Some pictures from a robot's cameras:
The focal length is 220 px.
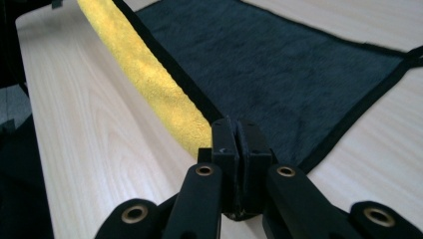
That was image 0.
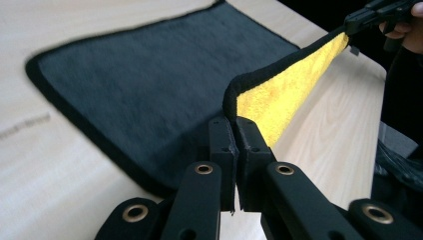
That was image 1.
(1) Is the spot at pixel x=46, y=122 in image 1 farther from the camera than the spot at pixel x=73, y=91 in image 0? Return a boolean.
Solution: false
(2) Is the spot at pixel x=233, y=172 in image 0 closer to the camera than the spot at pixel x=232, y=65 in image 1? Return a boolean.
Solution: true
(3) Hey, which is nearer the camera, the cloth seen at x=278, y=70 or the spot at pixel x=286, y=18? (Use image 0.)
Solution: the cloth seen at x=278, y=70
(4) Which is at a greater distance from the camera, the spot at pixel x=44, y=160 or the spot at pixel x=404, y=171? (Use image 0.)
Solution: the spot at pixel x=44, y=160
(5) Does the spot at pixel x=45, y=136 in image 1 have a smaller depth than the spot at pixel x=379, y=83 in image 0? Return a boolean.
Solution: true
